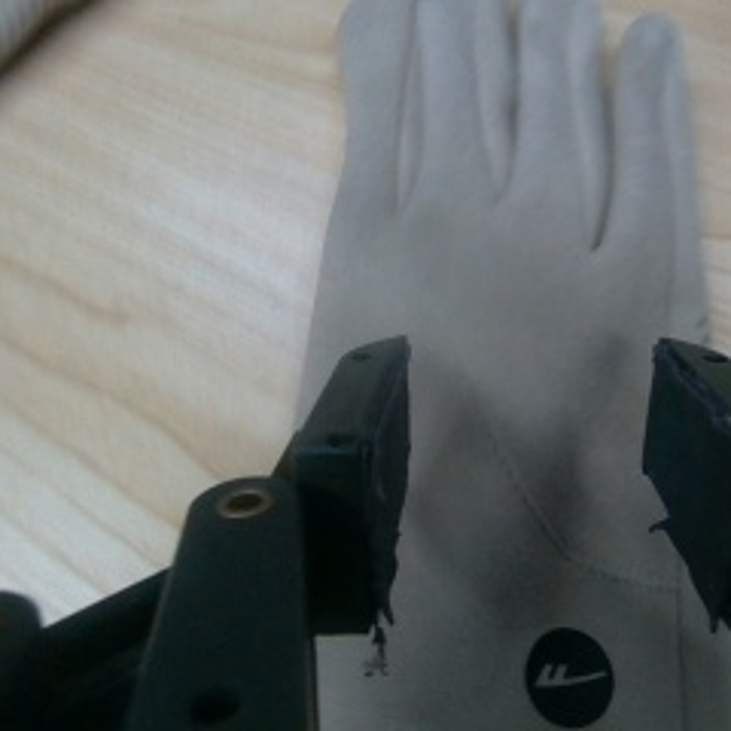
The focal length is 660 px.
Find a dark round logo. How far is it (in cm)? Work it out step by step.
Location: (568, 671)
Edge pixels: (525, 677), (613, 677)
Size in the image = 613 - 525 = 88 px
Physical size ≈ 1.3 cm
Distance from the camera = focal length · physical size / size in the image = 660 · 1.3 / 88 = 9.8 cm
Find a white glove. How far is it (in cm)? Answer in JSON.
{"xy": [513, 254], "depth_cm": 14.9}
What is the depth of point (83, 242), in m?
0.15
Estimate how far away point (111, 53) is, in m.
0.17
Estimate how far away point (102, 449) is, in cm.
13.3
